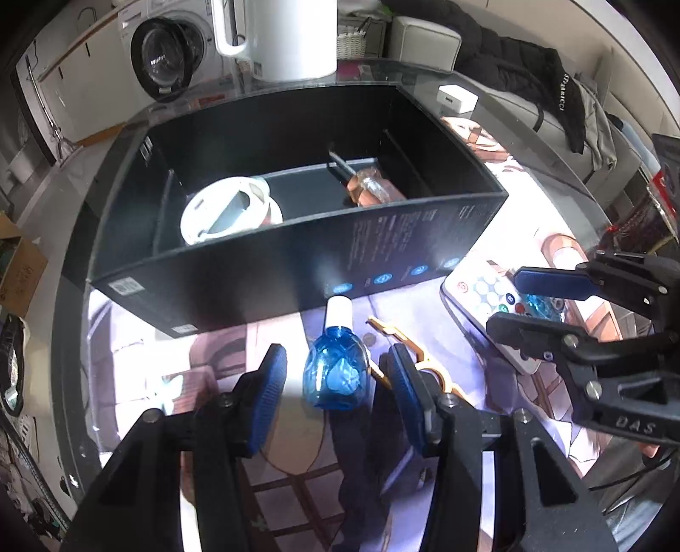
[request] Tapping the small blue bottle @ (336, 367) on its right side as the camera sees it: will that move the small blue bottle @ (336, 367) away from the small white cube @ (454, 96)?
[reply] Yes
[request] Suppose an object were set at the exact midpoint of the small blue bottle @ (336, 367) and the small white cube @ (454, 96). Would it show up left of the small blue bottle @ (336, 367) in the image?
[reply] No
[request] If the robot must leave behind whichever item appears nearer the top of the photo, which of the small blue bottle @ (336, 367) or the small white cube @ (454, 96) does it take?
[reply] The small blue bottle
